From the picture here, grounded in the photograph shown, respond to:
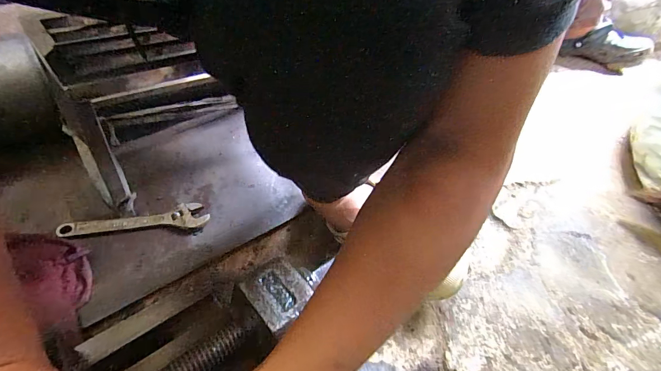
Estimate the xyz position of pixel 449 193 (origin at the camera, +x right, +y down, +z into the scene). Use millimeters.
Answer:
(75, 5, 219)

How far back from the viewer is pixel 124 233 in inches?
18.92

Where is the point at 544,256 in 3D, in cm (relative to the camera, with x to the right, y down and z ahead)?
(34.0, 11.2, 55.2)

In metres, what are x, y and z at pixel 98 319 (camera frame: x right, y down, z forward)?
(-0.270, 0.157, 0.405)

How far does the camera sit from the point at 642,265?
1.832ft

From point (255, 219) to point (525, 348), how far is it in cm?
40.6

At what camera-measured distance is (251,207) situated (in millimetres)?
555

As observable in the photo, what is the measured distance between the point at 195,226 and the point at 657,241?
76.7 cm

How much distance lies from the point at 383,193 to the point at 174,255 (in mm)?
349

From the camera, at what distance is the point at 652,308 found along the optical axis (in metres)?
0.50

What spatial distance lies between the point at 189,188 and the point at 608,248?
69.4cm

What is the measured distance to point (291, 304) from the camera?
32.8 centimetres

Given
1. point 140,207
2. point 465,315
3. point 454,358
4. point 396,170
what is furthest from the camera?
point 140,207

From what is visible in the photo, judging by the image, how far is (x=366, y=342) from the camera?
0.698 feet

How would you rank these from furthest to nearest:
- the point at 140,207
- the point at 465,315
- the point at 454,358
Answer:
the point at 140,207 → the point at 465,315 → the point at 454,358

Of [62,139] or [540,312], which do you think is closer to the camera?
[540,312]

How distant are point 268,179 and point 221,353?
13.11 inches

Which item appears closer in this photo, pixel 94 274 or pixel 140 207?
pixel 94 274

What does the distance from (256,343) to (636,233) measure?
2.216 feet

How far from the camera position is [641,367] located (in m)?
0.43

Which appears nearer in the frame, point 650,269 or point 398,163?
point 398,163

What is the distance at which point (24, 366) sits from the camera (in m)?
0.23

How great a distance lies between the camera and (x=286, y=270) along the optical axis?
1.158 feet
